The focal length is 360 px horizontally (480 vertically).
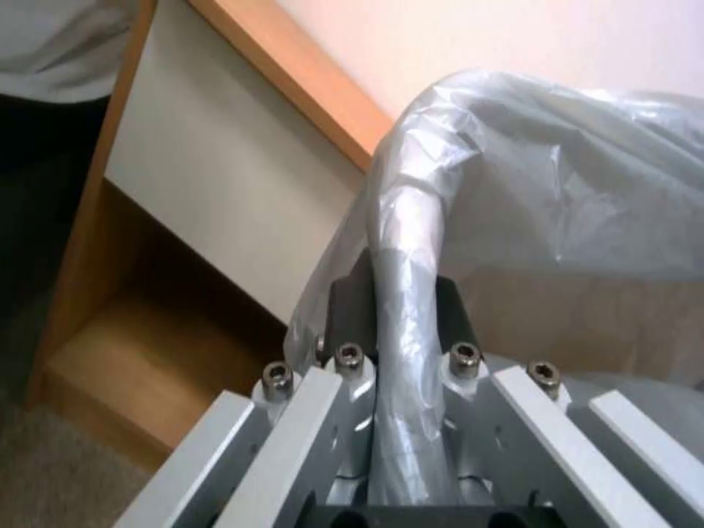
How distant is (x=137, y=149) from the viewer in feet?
1.031

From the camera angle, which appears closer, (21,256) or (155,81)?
(155,81)

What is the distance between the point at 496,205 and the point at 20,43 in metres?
0.349

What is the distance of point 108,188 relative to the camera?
13.57 inches

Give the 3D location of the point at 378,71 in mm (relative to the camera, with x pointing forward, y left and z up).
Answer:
(596, -42, 241)

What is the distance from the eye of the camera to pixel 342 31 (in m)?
0.578

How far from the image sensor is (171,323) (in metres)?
0.548

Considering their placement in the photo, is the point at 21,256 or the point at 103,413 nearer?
the point at 103,413

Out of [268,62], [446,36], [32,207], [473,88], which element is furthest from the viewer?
[446,36]

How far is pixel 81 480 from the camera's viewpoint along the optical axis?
41.3 cm

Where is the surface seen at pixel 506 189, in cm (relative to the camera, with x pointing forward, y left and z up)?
(14.9, -6.4, 2.3)

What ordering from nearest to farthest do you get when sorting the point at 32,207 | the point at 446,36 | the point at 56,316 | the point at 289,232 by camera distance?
the point at 289,232, the point at 56,316, the point at 32,207, the point at 446,36

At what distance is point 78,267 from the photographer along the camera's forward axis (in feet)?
1.203

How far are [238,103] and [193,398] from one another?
0.338 metres

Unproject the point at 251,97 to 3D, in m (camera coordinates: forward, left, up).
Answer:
(0.294, 0.084, 0.103)

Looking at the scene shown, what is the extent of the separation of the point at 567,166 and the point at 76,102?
1.353ft

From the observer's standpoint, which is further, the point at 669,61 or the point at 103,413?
the point at 669,61

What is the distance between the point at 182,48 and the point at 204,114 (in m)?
0.040

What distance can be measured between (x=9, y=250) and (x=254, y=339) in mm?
351

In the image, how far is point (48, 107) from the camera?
1.054 feet

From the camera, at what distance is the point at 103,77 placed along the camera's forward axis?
1.200 ft

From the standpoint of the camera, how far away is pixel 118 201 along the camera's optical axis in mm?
378

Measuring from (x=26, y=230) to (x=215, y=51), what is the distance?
41.4 centimetres
